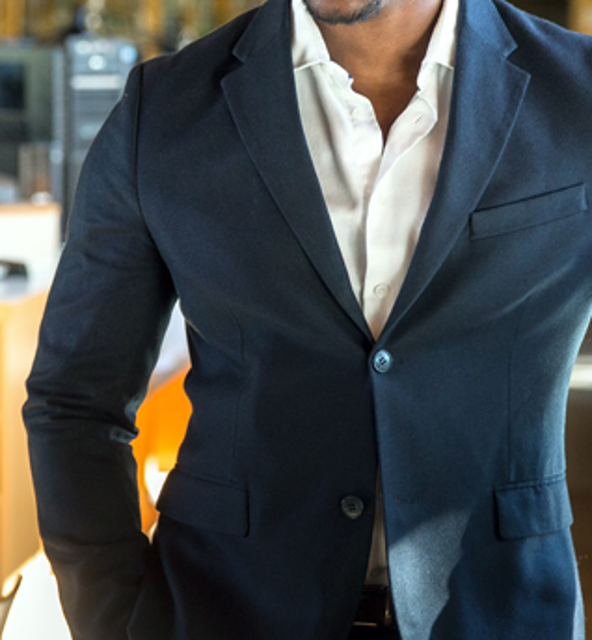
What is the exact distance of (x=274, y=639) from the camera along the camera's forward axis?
1.23 meters

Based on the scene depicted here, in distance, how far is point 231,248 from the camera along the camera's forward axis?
121cm

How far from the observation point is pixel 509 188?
1.18 metres

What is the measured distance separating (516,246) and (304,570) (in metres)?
0.35

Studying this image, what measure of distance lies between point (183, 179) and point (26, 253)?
278 centimetres

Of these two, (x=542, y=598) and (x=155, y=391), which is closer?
(x=542, y=598)

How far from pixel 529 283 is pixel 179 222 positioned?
0.32 m

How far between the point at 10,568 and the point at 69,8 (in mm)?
17464

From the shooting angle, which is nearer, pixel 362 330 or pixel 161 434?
pixel 362 330

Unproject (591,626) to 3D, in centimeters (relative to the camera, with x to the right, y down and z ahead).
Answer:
(80, 83, 363)

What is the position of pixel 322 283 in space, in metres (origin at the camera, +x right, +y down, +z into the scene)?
(0.02, -0.03, 1.17)

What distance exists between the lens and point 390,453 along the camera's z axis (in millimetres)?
1182

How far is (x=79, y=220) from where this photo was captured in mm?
1295

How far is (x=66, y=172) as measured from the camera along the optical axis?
5.88 m

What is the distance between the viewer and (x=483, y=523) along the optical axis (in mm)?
1225

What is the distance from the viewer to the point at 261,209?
1.21 meters

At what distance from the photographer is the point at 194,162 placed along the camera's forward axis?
1.24 metres

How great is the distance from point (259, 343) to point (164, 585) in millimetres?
271

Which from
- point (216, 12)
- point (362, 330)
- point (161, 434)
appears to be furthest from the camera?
point (216, 12)

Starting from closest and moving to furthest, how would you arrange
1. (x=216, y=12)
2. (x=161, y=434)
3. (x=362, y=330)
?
1. (x=362, y=330)
2. (x=161, y=434)
3. (x=216, y=12)

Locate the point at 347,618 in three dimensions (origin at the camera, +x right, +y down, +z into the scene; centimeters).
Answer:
(5, 27, 123)

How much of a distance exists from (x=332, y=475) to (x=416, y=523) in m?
0.09

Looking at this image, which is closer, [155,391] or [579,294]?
[579,294]
